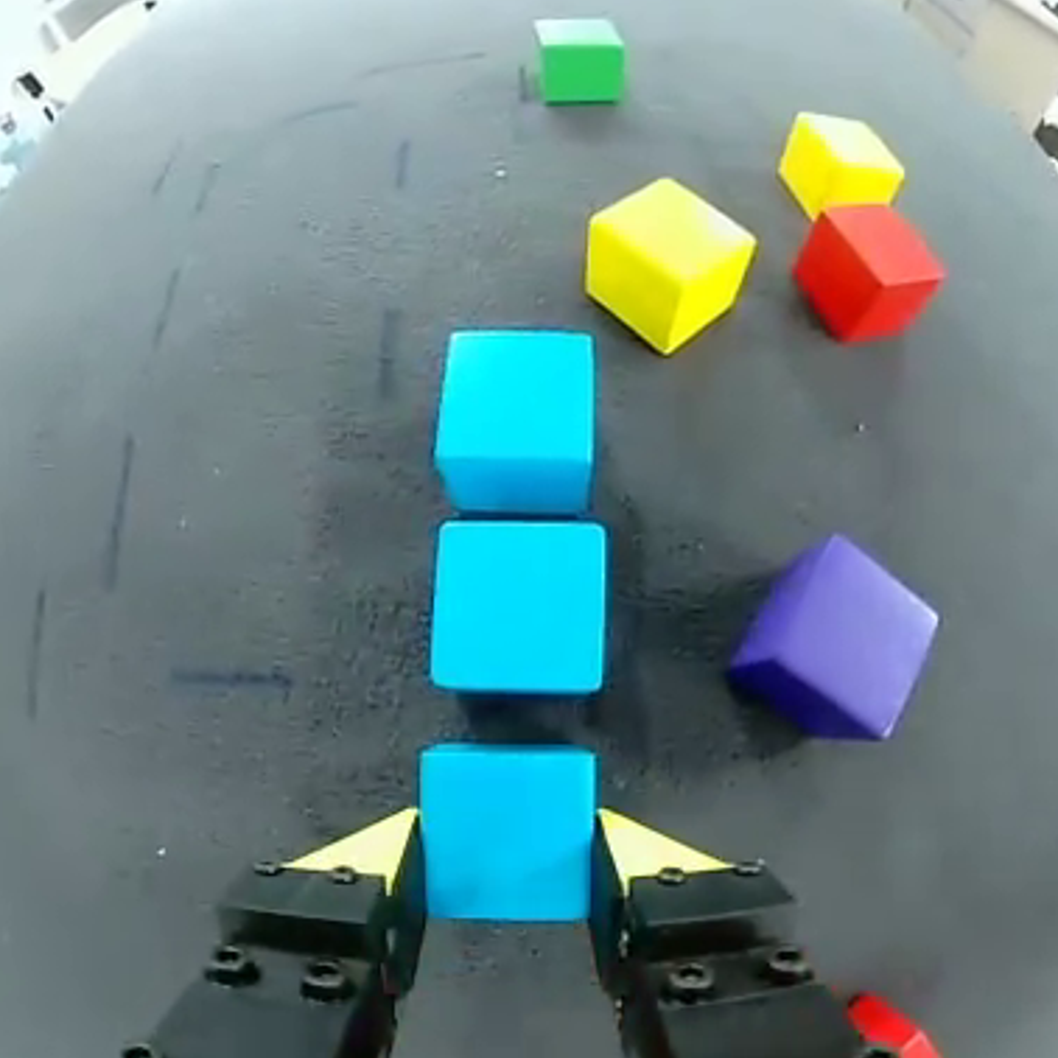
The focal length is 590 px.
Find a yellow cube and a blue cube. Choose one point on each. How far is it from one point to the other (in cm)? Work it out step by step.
Yellow cube: at (667, 258), depth ≈ 11.6 cm
Blue cube: at (519, 387), depth ≈ 11.1 cm
Difference in the image plane ≈ 5.0 cm
Depth difference = 11.6 - 11.1 = 0.5 cm
Total distance = sqrt(difference in the image plane^2 + depth difference^2) = sqrt(5.0^2 + 0.5^2) = 5.0 cm
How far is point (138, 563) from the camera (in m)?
0.142
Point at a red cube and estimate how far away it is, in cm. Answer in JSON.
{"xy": [866, 272], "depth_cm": 11.7}
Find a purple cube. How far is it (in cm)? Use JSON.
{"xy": [835, 645], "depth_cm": 9.7}
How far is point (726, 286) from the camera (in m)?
0.131
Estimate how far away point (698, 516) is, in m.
0.135
